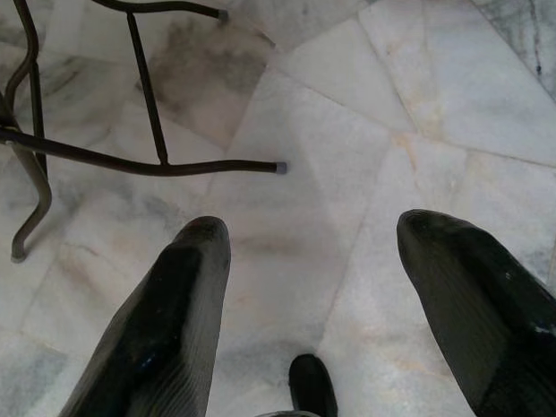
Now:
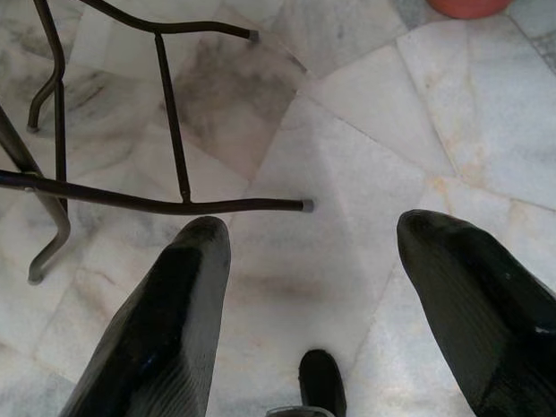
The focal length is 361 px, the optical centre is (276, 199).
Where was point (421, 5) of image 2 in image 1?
out of view
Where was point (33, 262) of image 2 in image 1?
[15, 237]
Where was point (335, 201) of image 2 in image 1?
[307, 162]
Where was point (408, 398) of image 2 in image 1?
[382, 335]
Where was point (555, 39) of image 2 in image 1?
[500, 5]
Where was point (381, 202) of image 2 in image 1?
[350, 160]
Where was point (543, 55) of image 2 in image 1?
[490, 19]
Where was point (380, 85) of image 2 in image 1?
[345, 55]
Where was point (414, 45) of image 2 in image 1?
[374, 16]
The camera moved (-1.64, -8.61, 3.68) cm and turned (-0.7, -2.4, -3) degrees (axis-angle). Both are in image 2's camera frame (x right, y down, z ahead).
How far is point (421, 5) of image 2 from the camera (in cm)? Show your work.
In image 1: out of view, so can't triangulate
Depth by eye ~ 82.7 cm
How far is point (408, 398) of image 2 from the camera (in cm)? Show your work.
In image 1: (382, 335)
Lens distortion: small
With the camera's turn undone = (382, 335) rotated by (0.7, 2.4, 3) degrees = (391, 337)
Disparity in y = 337 - 398 = -61 px
Pixels from centre = 337 - 199 = 138 px
Depth = (focal length * move down - pixels from centre * move ahead) / disparity = (361 * (-8.61) - 138 * 3.68) / (-61) = (-3108.21 - 507.84) / (-61) = -3616.05 / (-61) = 59.3 cm
